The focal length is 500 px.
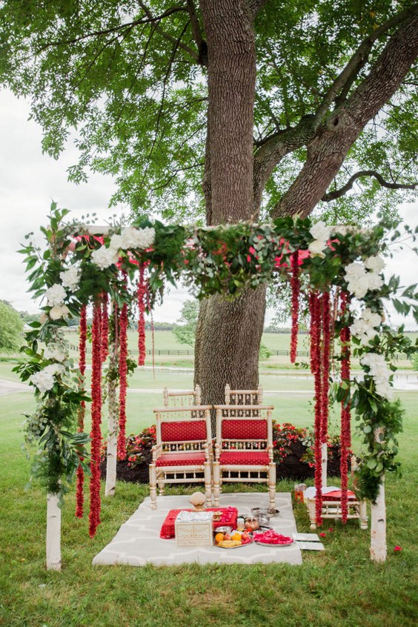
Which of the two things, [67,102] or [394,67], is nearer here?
[394,67]

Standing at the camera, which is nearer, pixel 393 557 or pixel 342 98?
pixel 393 557

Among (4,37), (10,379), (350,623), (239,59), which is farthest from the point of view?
(10,379)

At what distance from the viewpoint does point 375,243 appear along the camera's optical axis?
4078 millimetres

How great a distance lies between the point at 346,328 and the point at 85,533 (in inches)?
134

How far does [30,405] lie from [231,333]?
995 cm

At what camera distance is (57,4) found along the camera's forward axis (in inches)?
288

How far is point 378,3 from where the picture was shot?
7.90 m

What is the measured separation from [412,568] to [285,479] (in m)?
2.72

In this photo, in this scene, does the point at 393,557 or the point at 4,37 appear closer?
the point at 393,557

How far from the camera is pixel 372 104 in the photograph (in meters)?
6.70

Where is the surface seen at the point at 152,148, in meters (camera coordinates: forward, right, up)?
(9.04, -1.03, 2.99)

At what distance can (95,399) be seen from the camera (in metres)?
4.19

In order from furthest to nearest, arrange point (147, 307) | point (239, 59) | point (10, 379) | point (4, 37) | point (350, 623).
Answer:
point (10, 379) → point (4, 37) → point (239, 59) → point (147, 307) → point (350, 623)

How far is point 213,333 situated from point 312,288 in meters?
2.73

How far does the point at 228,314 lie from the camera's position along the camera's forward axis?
665cm

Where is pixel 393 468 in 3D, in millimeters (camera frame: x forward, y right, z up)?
(4199, 1556, -1301)

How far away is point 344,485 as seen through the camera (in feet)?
14.4

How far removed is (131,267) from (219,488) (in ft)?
10.7

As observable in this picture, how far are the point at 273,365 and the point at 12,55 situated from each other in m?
15.3

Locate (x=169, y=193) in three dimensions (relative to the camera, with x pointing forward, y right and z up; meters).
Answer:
(10.46, -0.83, 2.53)

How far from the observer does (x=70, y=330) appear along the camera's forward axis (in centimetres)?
445

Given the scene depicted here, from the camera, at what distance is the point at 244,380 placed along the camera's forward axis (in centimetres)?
700
